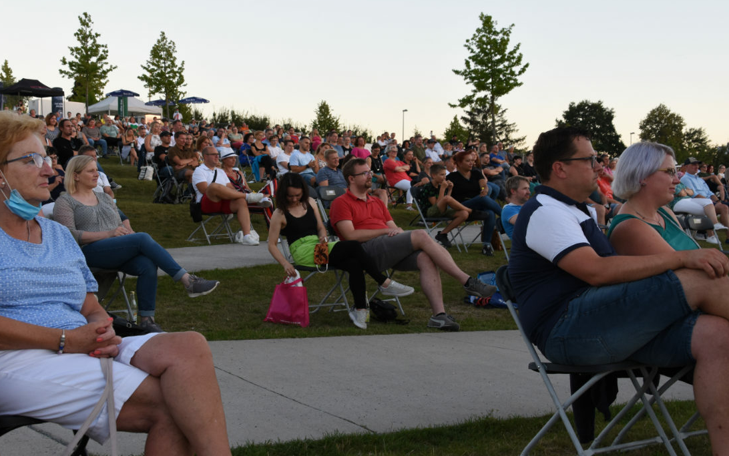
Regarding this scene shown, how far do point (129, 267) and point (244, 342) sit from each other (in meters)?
1.30

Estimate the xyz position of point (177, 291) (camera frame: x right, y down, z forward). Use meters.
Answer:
(-1.98, 0.67, 7.52)

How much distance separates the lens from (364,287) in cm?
642

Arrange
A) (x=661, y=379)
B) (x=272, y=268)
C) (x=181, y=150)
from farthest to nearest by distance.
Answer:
(x=181, y=150), (x=272, y=268), (x=661, y=379)

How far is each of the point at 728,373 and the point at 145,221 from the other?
35.9ft

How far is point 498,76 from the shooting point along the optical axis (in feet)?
127

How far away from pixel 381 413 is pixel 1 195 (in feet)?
7.26

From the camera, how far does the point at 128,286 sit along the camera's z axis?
24.8 feet

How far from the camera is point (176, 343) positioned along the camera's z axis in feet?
8.26

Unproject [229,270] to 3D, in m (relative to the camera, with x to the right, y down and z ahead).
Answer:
(-1.63, 0.51, 8.64)

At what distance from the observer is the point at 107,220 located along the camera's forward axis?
6.30m

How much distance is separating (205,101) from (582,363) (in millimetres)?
38328

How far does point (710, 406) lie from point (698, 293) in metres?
0.42

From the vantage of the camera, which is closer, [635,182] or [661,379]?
[635,182]

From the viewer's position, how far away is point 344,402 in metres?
4.02

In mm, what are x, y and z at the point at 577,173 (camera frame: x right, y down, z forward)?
(986, -254, 3310)

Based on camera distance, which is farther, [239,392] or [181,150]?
[181,150]

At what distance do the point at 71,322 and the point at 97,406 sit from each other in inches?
18.1

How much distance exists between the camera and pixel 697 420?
3.90 meters

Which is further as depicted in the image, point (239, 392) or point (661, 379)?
point (661, 379)

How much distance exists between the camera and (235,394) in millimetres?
4026

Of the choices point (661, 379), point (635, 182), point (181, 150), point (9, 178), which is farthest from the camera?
point (181, 150)

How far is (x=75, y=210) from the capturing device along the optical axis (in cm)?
618
